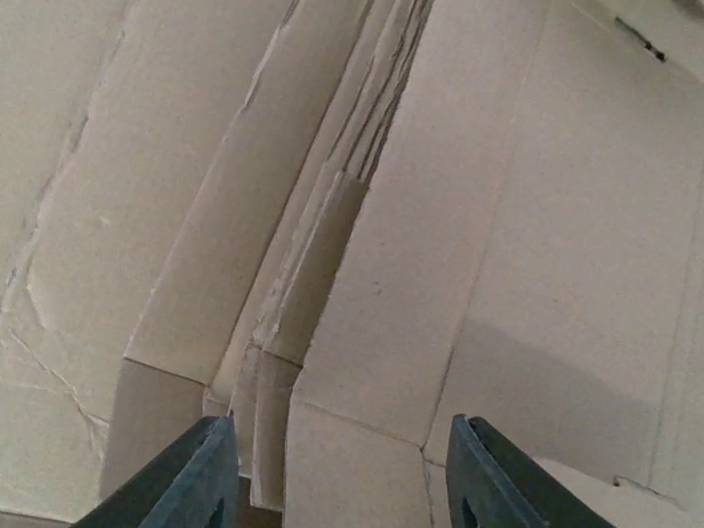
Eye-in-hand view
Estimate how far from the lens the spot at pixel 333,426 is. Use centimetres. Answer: approximately 12.8 centimetres
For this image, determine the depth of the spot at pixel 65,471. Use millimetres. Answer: approximately 163 millimetres
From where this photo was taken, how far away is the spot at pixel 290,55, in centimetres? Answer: approximately 16.7 centimetres
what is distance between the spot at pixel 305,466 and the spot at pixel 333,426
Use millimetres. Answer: approximately 12 millimetres
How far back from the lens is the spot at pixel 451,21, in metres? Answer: approximately 0.162 metres
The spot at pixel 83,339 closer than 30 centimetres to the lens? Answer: yes
